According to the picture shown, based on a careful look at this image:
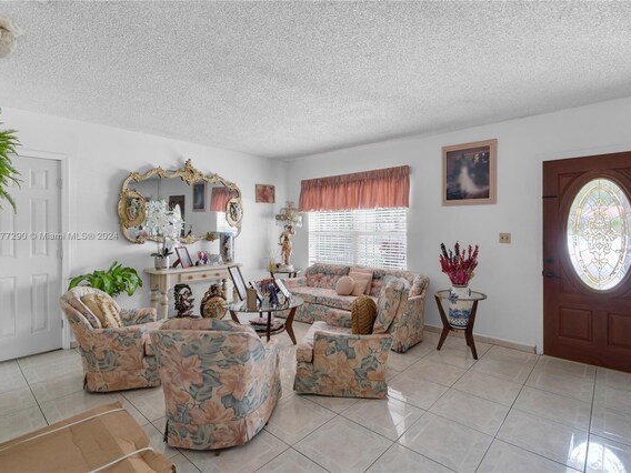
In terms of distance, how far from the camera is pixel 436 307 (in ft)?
14.4

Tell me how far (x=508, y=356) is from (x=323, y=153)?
3.95 metres

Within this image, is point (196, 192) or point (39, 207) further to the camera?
point (196, 192)

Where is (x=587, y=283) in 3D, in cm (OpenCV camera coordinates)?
(274, 48, 329)

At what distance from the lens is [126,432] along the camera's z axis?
103 cm

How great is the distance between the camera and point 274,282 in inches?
142

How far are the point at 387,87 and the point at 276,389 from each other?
265cm

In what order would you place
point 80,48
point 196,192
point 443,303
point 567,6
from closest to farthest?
point 567,6 → point 80,48 → point 443,303 → point 196,192

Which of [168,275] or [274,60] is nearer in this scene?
[274,60]

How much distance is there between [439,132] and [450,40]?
220 centimetres

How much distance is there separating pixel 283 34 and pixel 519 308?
3.62 metres

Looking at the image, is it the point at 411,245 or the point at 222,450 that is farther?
the point at 411,245

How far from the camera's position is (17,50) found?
247 cm

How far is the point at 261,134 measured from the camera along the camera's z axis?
4.53m

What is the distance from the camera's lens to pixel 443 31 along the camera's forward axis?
211 centimetres

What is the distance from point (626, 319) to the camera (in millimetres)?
3068

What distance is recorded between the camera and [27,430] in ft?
8.10

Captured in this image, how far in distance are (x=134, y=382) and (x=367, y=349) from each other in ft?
6.44

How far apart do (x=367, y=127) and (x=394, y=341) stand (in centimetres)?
254

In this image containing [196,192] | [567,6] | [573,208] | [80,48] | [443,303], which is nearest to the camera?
[567,6]

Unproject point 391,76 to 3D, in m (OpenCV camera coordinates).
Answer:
(0.62, -1.30, 2.72)

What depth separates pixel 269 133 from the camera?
447cm

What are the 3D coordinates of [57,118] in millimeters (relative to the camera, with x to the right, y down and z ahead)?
(-2859, -1314, 3908)
